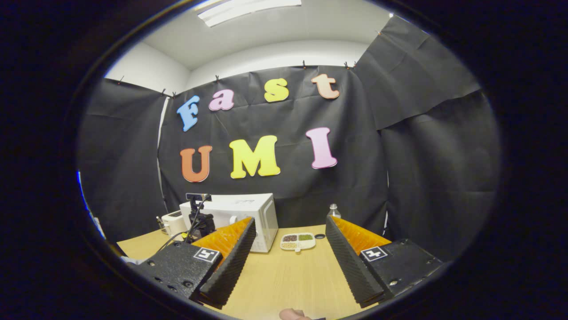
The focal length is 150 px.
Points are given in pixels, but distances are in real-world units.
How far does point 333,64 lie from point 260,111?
0.848 m

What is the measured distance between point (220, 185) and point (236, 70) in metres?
1.170

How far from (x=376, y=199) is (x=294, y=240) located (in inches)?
24.31

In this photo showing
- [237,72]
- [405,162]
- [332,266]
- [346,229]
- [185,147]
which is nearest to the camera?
[346,229]

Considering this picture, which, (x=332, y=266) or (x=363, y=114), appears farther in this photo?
(x=363, y=114)

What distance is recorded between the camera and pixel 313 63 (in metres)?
0.953

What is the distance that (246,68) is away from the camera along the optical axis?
3.351ft

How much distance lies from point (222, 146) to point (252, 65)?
935mm

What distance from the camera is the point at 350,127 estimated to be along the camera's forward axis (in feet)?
2.810

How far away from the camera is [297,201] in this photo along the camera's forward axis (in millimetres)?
857

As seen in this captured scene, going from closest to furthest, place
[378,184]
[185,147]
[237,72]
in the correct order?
[378,184], [185,147], [237,72]

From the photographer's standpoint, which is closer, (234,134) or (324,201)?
(324,201)

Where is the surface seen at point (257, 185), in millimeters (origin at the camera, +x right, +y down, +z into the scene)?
(-181, 162, 907)

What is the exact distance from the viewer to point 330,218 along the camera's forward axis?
13.5 cm

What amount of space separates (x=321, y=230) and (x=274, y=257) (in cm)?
33.0

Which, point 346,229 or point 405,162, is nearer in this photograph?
point 346,229

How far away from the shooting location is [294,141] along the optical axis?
0.902 m

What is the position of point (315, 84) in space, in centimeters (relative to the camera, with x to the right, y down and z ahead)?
(22.8, -68.1, 91.0)

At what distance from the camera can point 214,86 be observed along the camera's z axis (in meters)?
0.946

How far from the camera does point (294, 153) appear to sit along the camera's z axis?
0.894 metres

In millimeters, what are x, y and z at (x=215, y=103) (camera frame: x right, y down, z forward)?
(-557, -537, 942)

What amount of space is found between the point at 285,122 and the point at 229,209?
0.706 meters

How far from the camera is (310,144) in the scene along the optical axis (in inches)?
34.62
